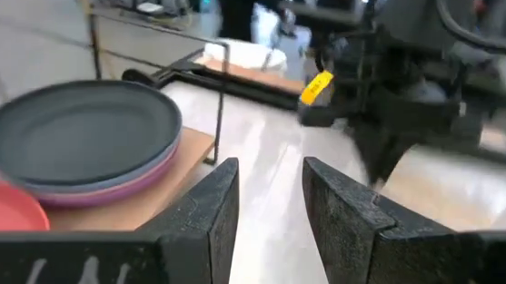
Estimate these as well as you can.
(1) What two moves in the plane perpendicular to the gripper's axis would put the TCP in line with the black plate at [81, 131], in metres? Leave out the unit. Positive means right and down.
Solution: [-0.201, 0.068]
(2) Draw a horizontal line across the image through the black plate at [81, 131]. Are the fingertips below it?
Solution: yes
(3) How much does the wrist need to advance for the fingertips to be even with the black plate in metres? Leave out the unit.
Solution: 0.216
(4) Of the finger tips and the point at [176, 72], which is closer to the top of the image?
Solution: the point at [176, 72]
